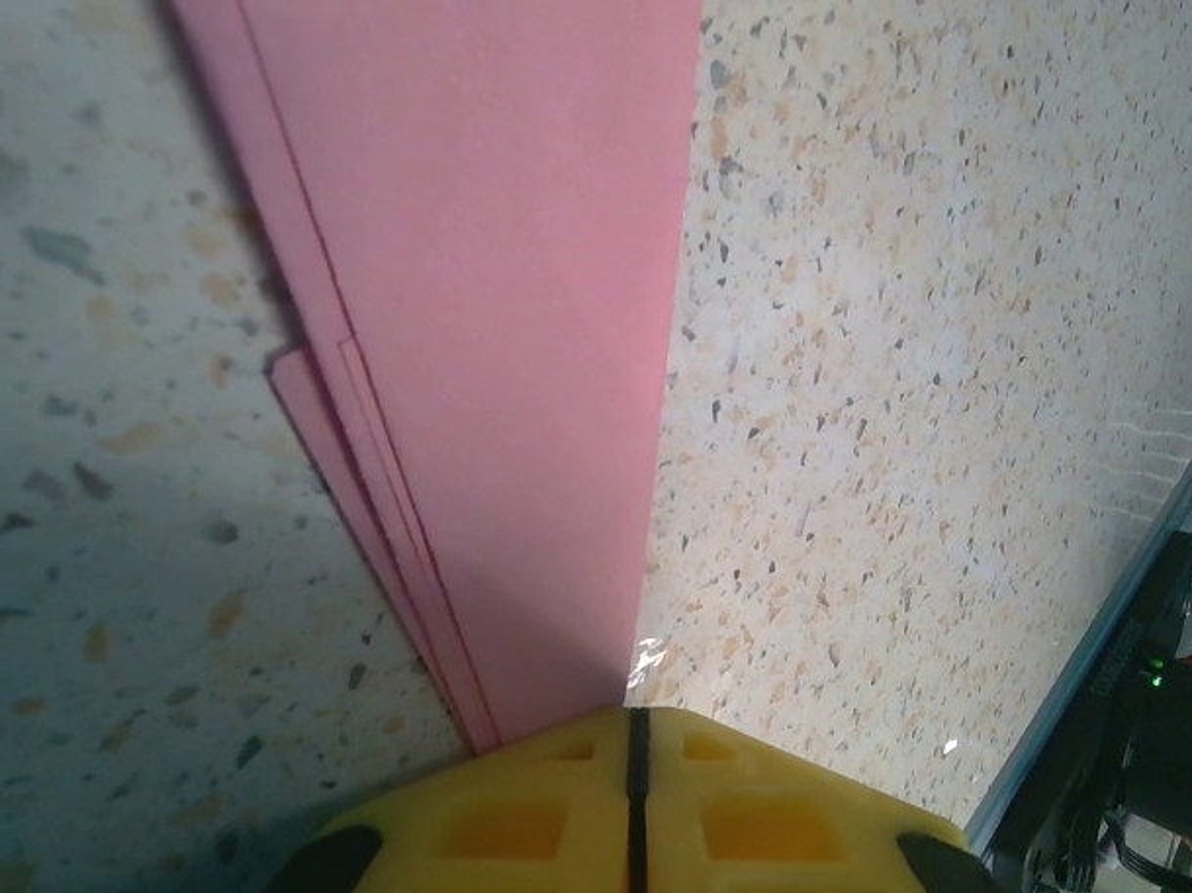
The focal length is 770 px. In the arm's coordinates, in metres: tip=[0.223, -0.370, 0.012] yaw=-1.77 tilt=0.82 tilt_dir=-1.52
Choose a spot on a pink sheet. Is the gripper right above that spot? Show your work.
Pink sheet: pixel (466, 167)
Spot straight below the gripper: (618, 737)
Gap right in the picture ≈ -0.018 m
Gap up in the picture ≈ 0.066 m
Picture right, in the arm's axes = (cos(yaw), sin(yaw)) = (cos(-1.77), sin(-1.77)) = (-0.198, -0.980)
Picture up, in the arm's axes = (-sin(yaw), cos(yaw)) = (0.980, -0.198)
Move = gap right × picture right + gap up × picture up = -0.018 × (-0.198, -0.980) + 0.066 × (0.980, -0.198) = (0.068, 0.005) m
Target = tip + move = (0.223, -0.370) + (0.068, 0.005) = (0.291, -0.365) m
Length of the move = √(0.068² + 0.005²) = 0.068 m
Lined up (within 0.02 m)? 0.068 ≥ 0.02, so no
